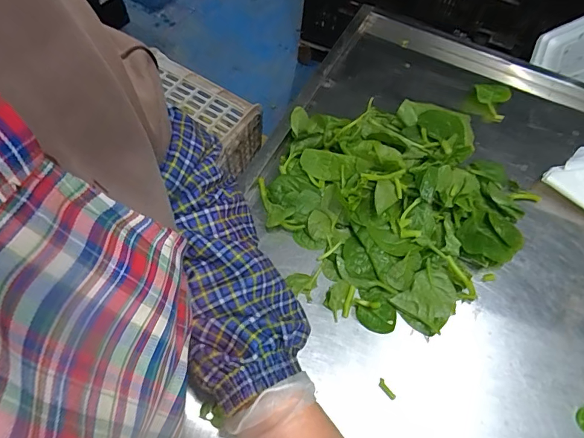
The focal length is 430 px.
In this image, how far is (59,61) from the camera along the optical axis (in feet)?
0.611

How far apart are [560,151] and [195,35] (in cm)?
191.7

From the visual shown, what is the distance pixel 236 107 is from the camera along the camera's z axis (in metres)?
0.921

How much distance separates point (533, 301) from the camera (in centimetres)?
50.8

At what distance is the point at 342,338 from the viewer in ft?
1.541

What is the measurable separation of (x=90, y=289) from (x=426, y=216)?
42.4 centimetres

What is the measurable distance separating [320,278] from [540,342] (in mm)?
260

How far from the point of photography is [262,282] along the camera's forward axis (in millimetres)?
331

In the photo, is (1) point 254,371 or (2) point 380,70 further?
(2) point 380,70

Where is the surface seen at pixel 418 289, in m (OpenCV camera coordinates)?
(0.146, 0.081, 0.491)

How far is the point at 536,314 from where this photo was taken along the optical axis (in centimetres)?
50.2

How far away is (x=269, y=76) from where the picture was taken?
6.149 feet

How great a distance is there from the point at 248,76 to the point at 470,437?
1.733 metres

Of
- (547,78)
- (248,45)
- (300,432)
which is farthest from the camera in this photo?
(248,45)

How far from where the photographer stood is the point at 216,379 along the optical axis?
0.314m

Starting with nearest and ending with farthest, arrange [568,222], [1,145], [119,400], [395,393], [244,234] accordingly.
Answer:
[1,145] → [119,400] → [244,234] → [395,393] → [568,222]

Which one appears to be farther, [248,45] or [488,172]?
[248,45]

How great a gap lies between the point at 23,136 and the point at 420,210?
1.459 ft

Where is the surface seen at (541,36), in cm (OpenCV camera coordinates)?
(63.0, -46.1, 107.5)

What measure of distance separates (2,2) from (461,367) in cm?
49.0

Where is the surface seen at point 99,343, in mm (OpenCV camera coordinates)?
(-88, 57, 195)

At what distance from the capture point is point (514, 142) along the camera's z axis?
62.7 cm

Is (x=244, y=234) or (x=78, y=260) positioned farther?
(x=244, y=234)
